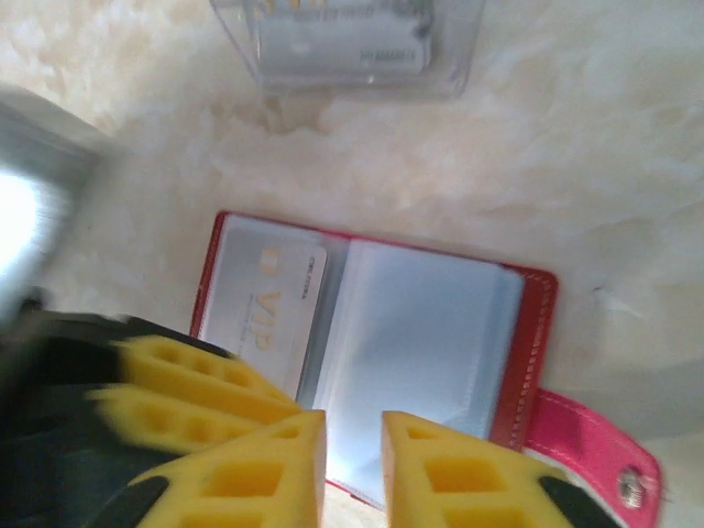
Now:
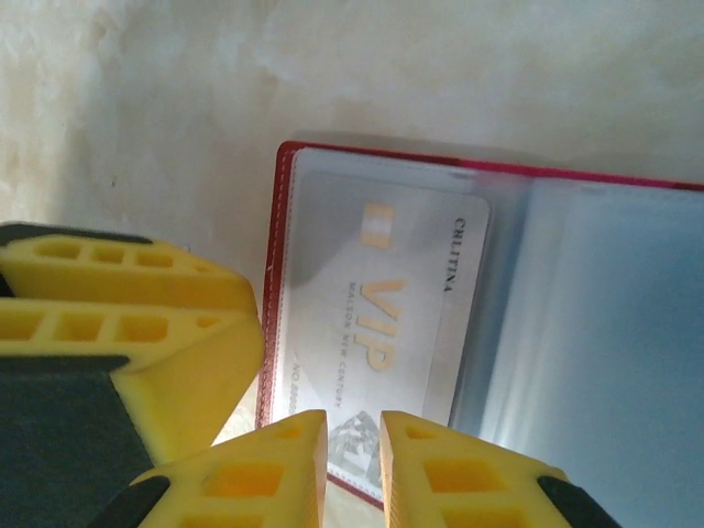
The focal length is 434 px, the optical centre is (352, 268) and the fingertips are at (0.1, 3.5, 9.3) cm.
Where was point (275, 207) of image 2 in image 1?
[210, 248]
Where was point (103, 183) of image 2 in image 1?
[82, 228]
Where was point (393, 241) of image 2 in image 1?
[277, 270]
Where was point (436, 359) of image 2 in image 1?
[295, 340]
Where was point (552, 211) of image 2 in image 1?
[357, 256]
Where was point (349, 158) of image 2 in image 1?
[258, 223]
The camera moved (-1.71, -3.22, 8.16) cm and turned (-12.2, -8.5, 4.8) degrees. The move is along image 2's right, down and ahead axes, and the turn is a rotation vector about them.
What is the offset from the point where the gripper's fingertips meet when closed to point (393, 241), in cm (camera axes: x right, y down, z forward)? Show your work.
Same point in image 1: (277, 270)
Lens distortion: small
With the camera's turn undone = (277, 270) rotated by (12.2, 8.5, -4.8) degrees = (338, 181)
Disparity in y = 181 - 241 = -60 px
Pixels from centre = 181 - 268 = -87 px
Depth = (focal length × move down - pixels from centre × move ahead) / disparity = (434 × (-3.22) - (-87) × 8.16) / (-60) = (-1397.48 - (-709.92)) / (-60) = -687.56 / (-60) = 11.5 cm
Right of the camera = (x - centre x) × depth / focal length = (393 - 352) × 11.5 / 434 = 1.1 cm
Down from the camera = (y - centre y) × depth / focal length = (241 - 268) × 11.5 / 434 = -0.7 cm
Offset = (right, down, depth) - fingertips = (1.1, -0.7, 11.5) - (0.1, 3.5, 9.3) = (1.0, -4.2, 2.2) cm
If I closed now, would that point be between the fingertips? no
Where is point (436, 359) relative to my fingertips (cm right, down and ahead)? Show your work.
Same point in image 1: (295, 340)
Lens distortion: small
With the camera's turn undone = (295, 340) rotated by (12.2, 8.5, -4.8) degrees = (362, 248)
Disparity in y = 248 - 359 = -111 px
Pixels from centre = 248 - 268 = -20 px
Depth = (focal length × move down - pixels from centre × move ahead) / disparity = (434 × (-3.22) - (-20) × 8.16) / (-111) = (-1397.48 - (-163.2)) / (-111) = -1234.28 / (-111) = 11.1 cm
Right of the camera = (x - centre x) × depth / focal length = (436 - 352) × 11.1 / 434 = 2.1 cm
Down from the camera = (y - centre y) × depth / focal length = (359 - 268) × 11.1 / 434 = 2.3 cm
Offset = (right, down, depth) - fingertips = (2.1, 2.3, 11.1) - (0.1, 3.5, 9.3) = (2.0, -1.2, 1.8) cm
If I closed now, would that point be between the fingertips? no
